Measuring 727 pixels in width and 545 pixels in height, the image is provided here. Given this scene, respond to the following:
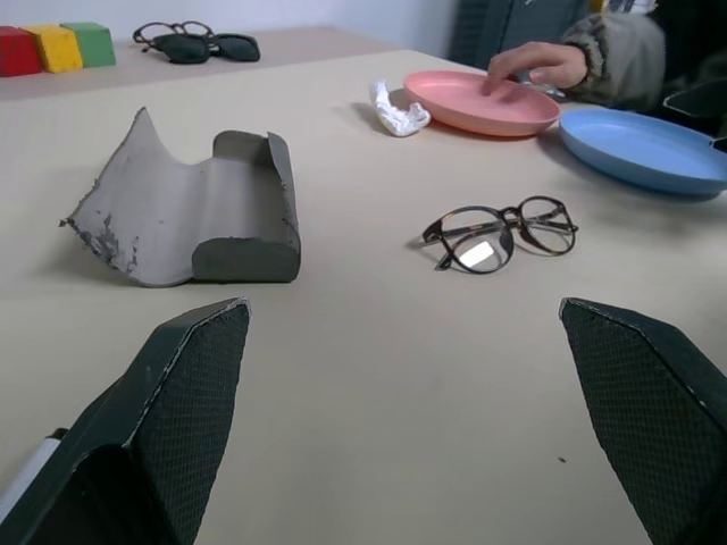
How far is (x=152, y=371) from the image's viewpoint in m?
0.065

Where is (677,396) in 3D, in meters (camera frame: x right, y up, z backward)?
(0.046, -0.018, -0.064)

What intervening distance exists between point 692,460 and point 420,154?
1.269 feet

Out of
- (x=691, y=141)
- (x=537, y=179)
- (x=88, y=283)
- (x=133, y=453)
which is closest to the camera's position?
(x=133, y=453)

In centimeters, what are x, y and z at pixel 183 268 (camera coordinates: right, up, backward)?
(-9.8, 0.3, -24.1)

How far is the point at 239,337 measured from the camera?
0.305 ft

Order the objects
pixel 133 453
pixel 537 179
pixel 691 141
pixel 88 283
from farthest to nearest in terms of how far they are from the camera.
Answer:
pixel 691 141
pixel 537 179
pixel 88 283
pixel 133 453

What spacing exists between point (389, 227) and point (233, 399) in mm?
228

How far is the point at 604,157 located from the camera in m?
0.419

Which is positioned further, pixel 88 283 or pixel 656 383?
pixel 88 283

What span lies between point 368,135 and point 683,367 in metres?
0.408

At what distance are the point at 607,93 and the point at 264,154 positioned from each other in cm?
53.3

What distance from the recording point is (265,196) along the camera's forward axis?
1.026 feet

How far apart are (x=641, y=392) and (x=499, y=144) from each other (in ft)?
1.448

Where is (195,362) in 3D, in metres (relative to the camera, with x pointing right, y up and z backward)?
(-0.028, -0.015, -0.073)

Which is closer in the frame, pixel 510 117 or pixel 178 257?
pixel 178 257

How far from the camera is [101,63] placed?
1.752 feet

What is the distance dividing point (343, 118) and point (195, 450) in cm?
44.8

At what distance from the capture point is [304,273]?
0.254 m

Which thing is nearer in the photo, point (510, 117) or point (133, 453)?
point (133, 453)

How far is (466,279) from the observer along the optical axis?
0.887 ft

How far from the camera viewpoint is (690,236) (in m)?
0.357

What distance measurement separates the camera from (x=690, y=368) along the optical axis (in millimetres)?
66
